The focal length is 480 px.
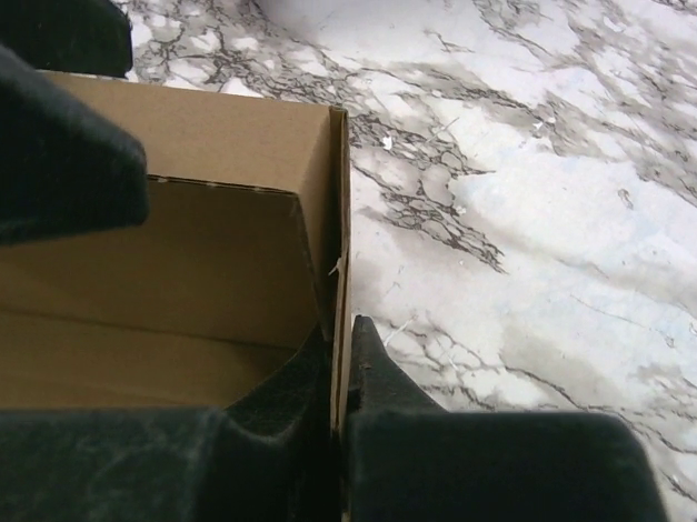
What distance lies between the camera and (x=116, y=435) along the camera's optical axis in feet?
0.109

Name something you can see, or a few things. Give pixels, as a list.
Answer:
- box [171,273]

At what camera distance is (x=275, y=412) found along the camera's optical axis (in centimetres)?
7.6

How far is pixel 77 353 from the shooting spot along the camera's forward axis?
197 millimetres

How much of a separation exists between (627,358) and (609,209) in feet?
0.257

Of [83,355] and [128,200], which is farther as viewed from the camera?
[83,355]

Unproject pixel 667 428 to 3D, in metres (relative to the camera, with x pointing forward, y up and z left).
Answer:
(0.193, -0.070, -0.133)

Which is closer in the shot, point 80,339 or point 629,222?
point 80,339

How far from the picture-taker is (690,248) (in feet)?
0.758

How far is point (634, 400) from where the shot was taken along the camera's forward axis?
199mm

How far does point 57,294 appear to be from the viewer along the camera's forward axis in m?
0.174

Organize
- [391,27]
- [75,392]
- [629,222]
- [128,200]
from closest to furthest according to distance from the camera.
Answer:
[128,200] → [75,392] → [629,222] → [391,27]

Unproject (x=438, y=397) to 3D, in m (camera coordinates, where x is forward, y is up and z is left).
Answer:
(0.200, -0.057, -0.038)

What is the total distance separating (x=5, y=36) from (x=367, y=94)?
200 mm

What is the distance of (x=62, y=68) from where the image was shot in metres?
0.109

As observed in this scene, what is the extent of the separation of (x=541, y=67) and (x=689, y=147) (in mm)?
95

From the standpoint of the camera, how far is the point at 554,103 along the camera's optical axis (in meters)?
0.273

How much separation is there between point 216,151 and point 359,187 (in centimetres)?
15.6
